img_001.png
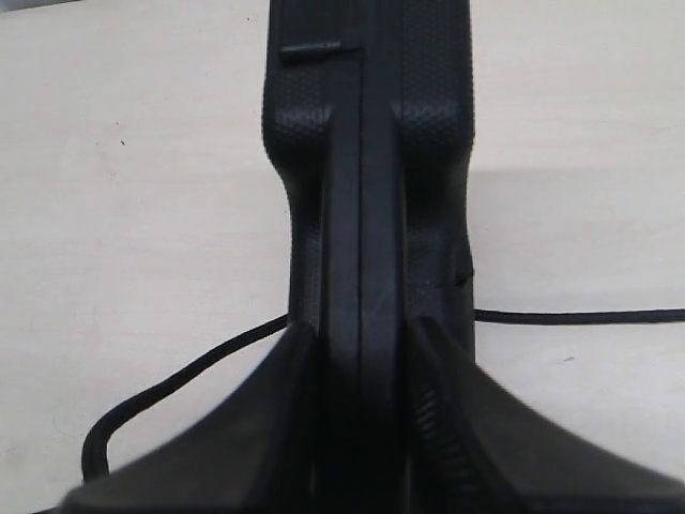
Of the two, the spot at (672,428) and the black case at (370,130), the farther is the spot at (672,428).
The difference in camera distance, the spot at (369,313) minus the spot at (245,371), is -235 millimetres.
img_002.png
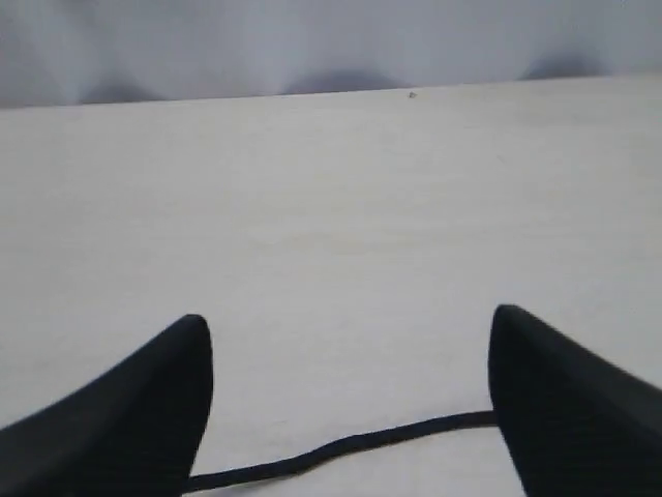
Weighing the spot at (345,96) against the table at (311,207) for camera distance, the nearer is the table at (311,207).
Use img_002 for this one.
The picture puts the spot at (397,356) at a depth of 287 millimetres.
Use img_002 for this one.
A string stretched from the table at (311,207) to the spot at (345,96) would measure 131 millimetres.
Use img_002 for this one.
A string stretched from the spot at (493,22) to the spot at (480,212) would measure 172 millimetres.
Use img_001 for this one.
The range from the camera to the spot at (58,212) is 419 millimetres.
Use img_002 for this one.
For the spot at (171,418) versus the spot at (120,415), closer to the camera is the spot at (120,415).
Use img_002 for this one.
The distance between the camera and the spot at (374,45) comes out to 428 millimetres.
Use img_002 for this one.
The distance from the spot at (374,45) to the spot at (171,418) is 388 millimetres.
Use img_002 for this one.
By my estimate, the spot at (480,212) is 355 millimetres from the camera.
